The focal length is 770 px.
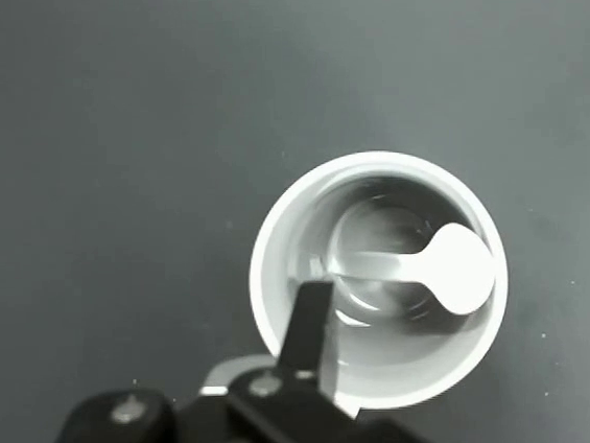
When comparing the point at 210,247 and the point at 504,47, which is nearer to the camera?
the point at 504,47

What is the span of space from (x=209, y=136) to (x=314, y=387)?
0.918 ft

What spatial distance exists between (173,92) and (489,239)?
20.4 cm

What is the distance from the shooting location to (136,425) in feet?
0.35

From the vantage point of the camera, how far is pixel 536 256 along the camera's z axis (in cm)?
36.5

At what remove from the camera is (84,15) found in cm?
39.8

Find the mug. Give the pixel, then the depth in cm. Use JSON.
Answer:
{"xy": [410, 369], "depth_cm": 27.7}

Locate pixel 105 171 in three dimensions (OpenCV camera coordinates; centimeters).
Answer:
(-9.3, -2.5, 39.9)

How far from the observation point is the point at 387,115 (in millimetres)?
375

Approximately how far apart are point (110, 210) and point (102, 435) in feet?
0.99

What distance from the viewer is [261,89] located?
385 mm

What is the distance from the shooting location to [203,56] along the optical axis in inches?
15.33

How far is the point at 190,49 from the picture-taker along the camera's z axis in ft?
1.28

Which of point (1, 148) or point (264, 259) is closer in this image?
point (264, 259)

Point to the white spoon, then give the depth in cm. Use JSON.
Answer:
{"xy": [456, 267], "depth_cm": 25.6}

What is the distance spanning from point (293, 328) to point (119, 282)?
0.28 m

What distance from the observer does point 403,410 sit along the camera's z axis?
1.245 ft

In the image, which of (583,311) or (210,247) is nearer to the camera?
(583,311)

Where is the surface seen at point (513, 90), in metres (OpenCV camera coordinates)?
(0.107, -0.064, 0.364)
